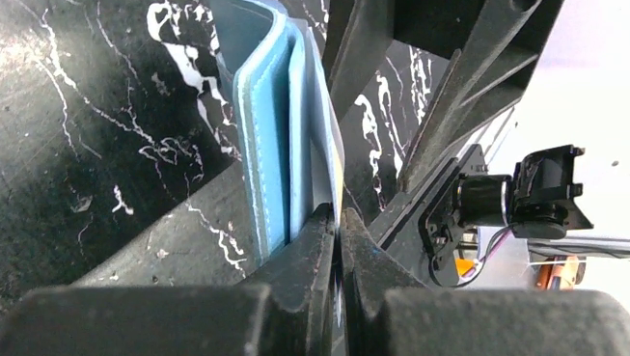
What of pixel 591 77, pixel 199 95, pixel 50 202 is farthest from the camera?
pixel 591 77

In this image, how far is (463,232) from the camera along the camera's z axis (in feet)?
1.685

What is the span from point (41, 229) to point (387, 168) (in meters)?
0.282

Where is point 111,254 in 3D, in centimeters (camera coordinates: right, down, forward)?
(-9.7, 3.6, 20.7)

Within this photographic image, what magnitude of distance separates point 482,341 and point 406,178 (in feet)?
0.433

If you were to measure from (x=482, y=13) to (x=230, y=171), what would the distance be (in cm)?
17.2

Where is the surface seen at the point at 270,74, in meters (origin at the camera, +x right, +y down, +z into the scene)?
(-0.010, -0.025, 0.099)

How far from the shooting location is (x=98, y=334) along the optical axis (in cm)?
3.3

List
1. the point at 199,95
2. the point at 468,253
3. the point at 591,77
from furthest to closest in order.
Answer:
the point at 591,77 → the point at 468,253 → the point at 199,95

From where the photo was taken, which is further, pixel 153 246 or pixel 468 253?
pixel 468 253

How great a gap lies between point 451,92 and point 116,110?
0.523 feet

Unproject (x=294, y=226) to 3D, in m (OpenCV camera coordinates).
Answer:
(-0.005, 0.012, 0.110)

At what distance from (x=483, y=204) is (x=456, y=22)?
0.329m

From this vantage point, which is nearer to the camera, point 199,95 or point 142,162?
point 142,162

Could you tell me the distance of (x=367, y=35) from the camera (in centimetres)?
17.7

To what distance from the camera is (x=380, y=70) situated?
39.2cm

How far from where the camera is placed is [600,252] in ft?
2.242

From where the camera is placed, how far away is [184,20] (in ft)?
0.782

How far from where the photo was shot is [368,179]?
37.2cm

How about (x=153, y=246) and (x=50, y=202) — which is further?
(x=153, y=246)

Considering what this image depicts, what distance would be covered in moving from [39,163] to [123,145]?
3.7cm

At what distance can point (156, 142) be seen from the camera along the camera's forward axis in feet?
0.739

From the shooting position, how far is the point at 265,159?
0.099 m
